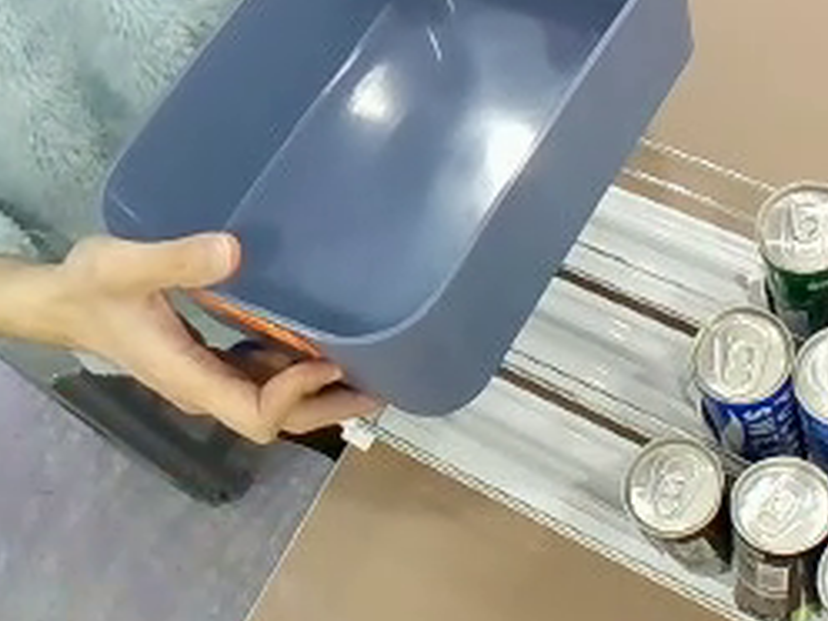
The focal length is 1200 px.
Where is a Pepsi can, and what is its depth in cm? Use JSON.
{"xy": [742, 352], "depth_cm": 58.4}
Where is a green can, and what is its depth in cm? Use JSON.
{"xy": [809, 218], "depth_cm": 53.6}
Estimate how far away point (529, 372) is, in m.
0.764
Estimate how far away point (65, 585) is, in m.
1.878
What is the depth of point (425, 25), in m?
0.658
